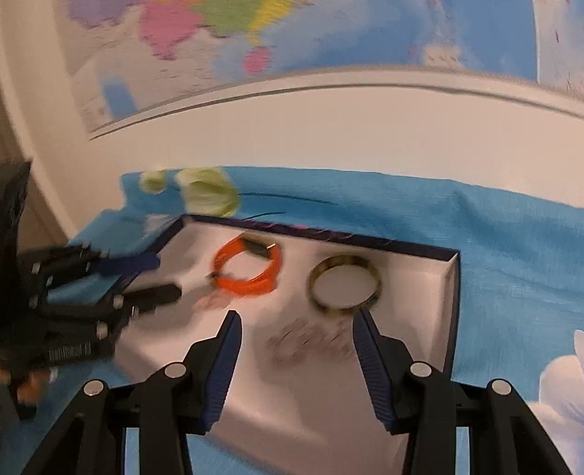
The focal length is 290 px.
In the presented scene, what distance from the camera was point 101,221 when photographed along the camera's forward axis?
1.458 feet

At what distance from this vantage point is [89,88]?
0.410 metres

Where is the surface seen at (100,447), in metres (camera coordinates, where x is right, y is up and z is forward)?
(-0.045, -0.048, 0.041)

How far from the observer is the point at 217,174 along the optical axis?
1.234 feet

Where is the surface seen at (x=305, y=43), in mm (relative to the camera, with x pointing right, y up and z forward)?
(13, 187, 229)

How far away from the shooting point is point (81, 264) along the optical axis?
177 millimetres

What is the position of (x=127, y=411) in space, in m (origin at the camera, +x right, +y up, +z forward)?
(-0.047, -0.049, 0.059)

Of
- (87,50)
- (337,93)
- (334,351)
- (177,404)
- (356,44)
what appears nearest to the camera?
(177,404)

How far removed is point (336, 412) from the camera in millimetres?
153

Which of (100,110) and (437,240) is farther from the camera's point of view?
(100,110)

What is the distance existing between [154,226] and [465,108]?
0.410m

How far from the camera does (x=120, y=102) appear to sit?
39.8cm

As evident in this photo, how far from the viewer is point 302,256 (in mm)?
264

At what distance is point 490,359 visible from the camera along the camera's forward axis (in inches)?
5.84

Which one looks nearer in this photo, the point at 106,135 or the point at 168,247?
the point at 168,247

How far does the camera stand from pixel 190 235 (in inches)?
12.89

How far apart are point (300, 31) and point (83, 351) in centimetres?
30.3

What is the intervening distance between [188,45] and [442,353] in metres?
0.404

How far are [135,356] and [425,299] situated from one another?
25.3 centimetres

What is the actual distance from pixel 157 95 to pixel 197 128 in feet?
0.301

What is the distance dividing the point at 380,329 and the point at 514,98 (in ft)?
0.750

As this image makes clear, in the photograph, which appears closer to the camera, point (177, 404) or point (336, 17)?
point (177, 404)

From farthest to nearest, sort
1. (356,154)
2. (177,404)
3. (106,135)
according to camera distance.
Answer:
(106,135) → (356,154) → (177,404)
